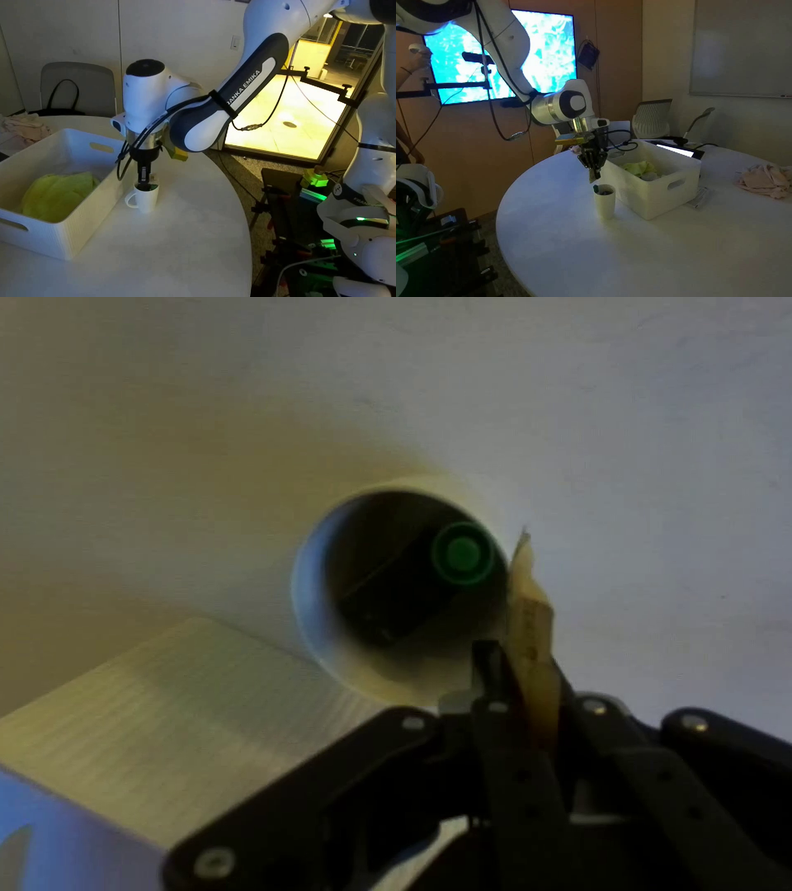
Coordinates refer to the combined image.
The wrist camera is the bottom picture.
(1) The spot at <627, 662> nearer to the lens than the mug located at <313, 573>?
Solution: No
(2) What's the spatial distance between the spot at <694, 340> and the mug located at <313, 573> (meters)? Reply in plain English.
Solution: The segment joining the spot at <694, 340> and the mug located at <313, 573> has a length of 0.190 meters.
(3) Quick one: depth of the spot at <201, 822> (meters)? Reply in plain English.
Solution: From the lens, the spot at <201, 822> is about 0.203 meters away.
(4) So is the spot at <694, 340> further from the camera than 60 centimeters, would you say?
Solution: No
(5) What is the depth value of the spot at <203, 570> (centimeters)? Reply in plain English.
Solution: The z-distance from the camera to the spot at <203, 570> is 34.5 centimeters.
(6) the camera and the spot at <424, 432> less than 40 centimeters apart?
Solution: Yes
